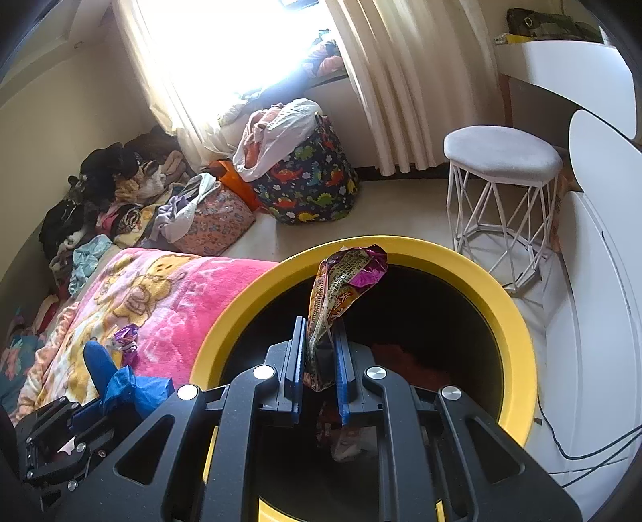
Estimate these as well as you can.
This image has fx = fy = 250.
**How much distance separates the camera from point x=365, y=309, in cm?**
It's roughly 28.5 cm from the lens.

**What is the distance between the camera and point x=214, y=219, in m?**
That's 1.354 m.

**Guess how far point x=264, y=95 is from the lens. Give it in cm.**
About 118.4 cm from the camera.

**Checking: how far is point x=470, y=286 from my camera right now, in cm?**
It's 16.8 cm away.

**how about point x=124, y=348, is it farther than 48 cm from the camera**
No

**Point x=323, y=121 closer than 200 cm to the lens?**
Yes

